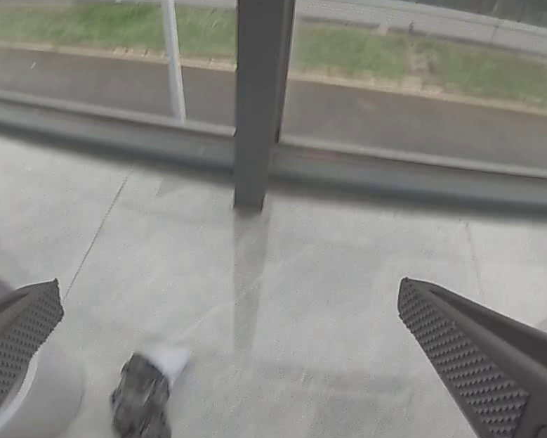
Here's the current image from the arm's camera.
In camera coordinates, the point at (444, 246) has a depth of 77.7 centimeters.
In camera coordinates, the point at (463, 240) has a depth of 78.7 centimeters.
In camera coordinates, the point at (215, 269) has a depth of 71.2 centimeters.
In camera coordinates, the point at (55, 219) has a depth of 72.4 centimeters.
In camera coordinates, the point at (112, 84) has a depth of 74.4 centimeters.
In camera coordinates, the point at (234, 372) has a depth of 61.5 centimeters.
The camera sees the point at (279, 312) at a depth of 67.9 centimeters.
